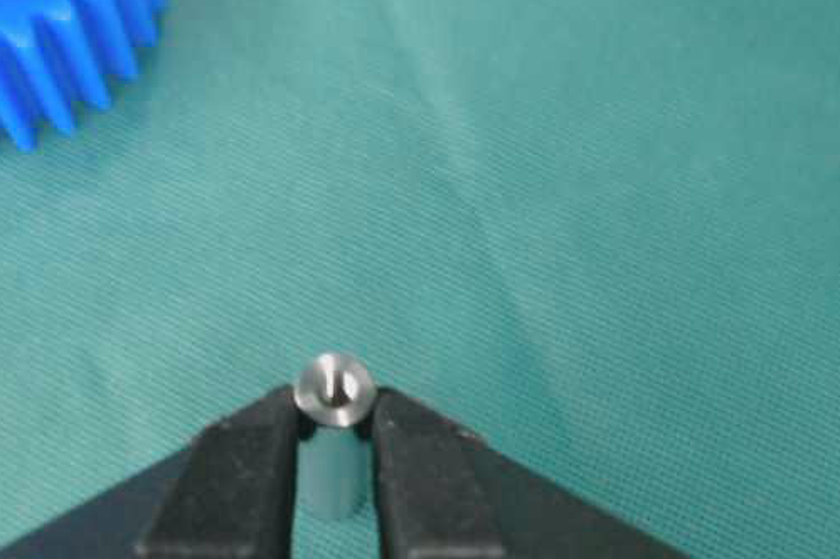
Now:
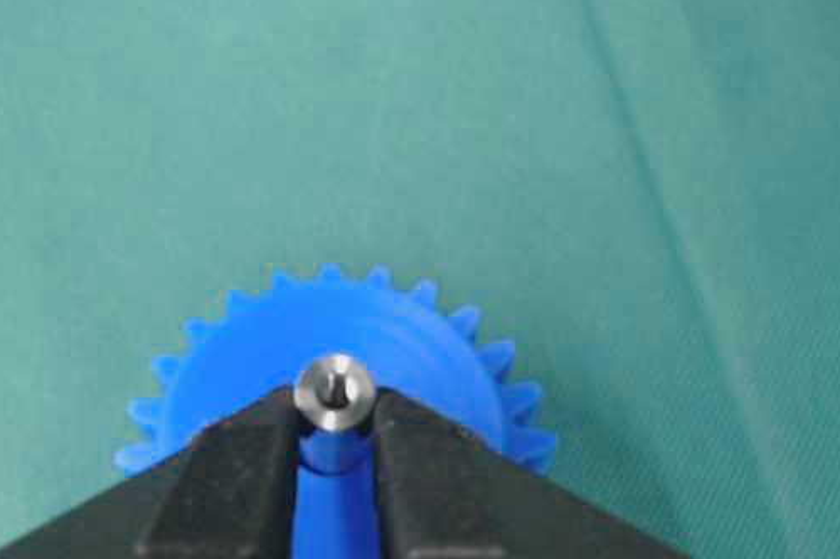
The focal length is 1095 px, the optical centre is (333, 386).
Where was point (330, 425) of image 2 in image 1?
moved
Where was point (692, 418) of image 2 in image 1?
out of view
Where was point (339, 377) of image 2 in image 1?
moved
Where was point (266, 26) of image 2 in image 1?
out of view
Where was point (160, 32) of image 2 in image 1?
out of view
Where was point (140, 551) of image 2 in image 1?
on the gripper
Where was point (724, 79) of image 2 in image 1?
out of view
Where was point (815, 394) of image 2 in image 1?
out of view
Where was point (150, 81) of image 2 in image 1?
out of view
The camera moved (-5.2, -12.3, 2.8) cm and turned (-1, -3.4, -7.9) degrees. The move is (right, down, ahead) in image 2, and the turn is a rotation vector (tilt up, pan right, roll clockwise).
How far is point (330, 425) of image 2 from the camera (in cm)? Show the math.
Same point in image 1: it moved, so can't triangulate
Depth ≈ 14.2 cm
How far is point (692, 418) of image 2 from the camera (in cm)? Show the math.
Same point in image 1: out of view, so can't triangulate
Depth ≈ 22.5 cm
